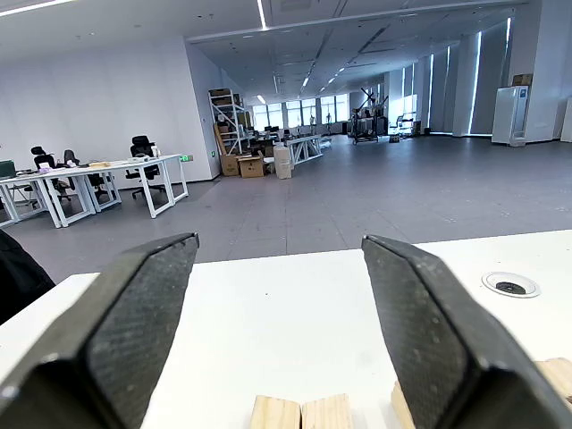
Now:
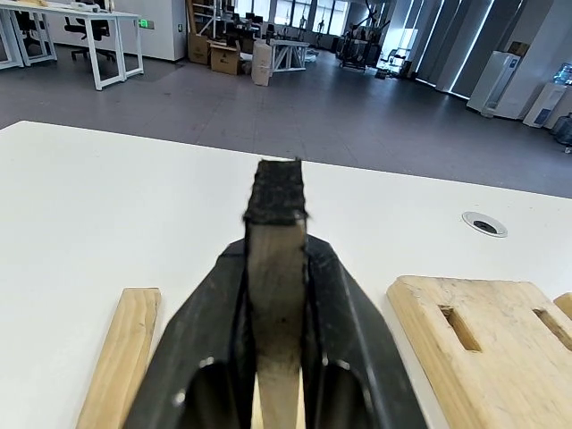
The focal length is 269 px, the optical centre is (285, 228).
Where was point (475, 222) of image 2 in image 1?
[498, 285]
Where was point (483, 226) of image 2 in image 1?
[509, 287]
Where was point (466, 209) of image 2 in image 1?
[486, 270]
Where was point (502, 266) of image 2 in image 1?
[538, 338]
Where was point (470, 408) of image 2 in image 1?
out of view
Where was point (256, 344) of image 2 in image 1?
out of view
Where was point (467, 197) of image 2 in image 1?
[486, 255]
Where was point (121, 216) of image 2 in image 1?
hidden
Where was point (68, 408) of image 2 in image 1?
out of view
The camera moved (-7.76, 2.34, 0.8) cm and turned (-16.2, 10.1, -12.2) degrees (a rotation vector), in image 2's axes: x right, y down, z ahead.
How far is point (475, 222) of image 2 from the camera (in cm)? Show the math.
Same point in image 1: (498, 285)
Lens distortion: small
Without the rotation = (498, 285) rotated by (16.2, -10.1, 12.2) degrees = (417, 240)
Shift in x = 417 - 475 = -58 px
Pixels from centre = 417 - 285 = 132 px
Depth = (focal length * move right - pixels from centre * move ahead) / shift = (269 * (-7.76) - 132 * 0.8) / (-58) = (-2087.44 - 105.6) / (-58) = -2193.04 / (-58) = 37.8 cm
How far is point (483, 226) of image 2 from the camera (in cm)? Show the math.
Same point in image 1: (509, 287)
Lens distortion: small
Without the rotation = (509, 287) rotated by (16.2, -10.1, 12.2) degrees = (425, 243)
Shift in x = 425 - 483 = -58 px
Pixels from centre = 425 - 285 = 140 px
Depth = (focal length * move right - pixels from centre * move ahead) / shift = (269 * (-7.76) - 140 * 0.8) / (-58) = (-2087.44 - 112) / (-58) = -2199.44 / (-58) = 37.9 cm
